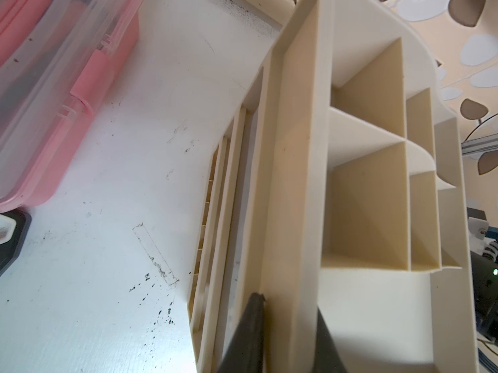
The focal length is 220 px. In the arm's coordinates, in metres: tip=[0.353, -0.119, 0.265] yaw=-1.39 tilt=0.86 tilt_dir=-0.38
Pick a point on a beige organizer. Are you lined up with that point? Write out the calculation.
Beige organizer: at (372, 132)
Where the gripper would land if lowered straight down: (186, 257)
Offset right in the image ≈ 0.046 m
Offset up in the image ≈ 0.077 m
Image right, in the arm's axes = (cos(yaw), sin(yaw)) = (cos(-1.39), sin(-1.39)) = (0.180, -0.984)
Image up, in the arm's axes = (-sin(yaw), cos(yaw)) = (0.984, 0.180)
Move = offset right · image right + offset up · image up = 0.046 · (0.180, -0.984) + 0.077 · (0.984, 0.180) = (0.084, -0.031) m
New position = tip + move = (0.353, -0.119) + (0.084, -0.031) = (0.437, -0.150) m
Distance to move = √(0.084² + (-0.031)²) = 0.090 m
Lined up (within 0.02 m)? 0.090 ≥ 0.02, so no
